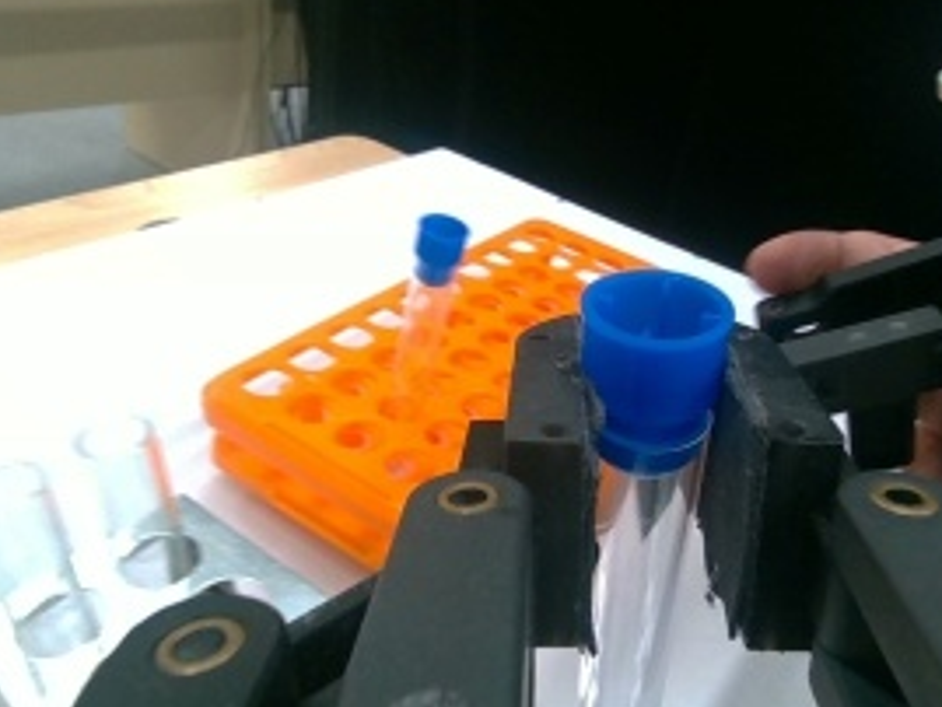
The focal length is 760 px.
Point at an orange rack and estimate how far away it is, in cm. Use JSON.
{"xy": [334, 435], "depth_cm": 26.6}
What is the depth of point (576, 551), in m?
0.083
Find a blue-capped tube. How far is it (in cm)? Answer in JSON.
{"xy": [439, 229], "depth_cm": 23.8}
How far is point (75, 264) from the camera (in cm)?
40.7
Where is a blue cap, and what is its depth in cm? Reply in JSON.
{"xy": [656, 313], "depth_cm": 11.1}
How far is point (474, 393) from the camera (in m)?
0.301
